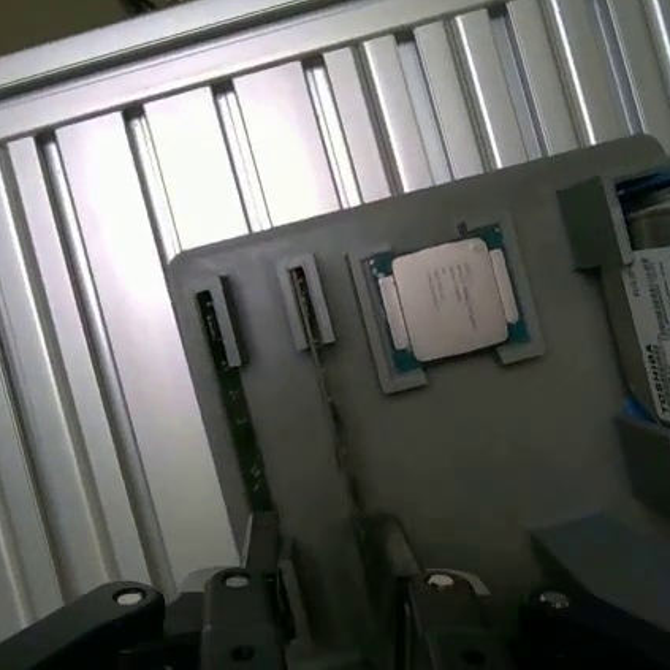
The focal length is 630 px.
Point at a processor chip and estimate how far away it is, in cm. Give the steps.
Position in the image: (447, 290)
Opposite edges: (439, 246), (463, 351)
Size in pixels = sqrt((463 - 439)^2 + (351 - 246)^2) = 108 px
Actual size ≈ 4.1 cm
Distance from the camera = focal length * actual size / size in pixels = 630 * 4.1 / 108 = 23.9 cm
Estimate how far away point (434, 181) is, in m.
0.26
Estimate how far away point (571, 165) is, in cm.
25.0
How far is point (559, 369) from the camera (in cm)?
24.9
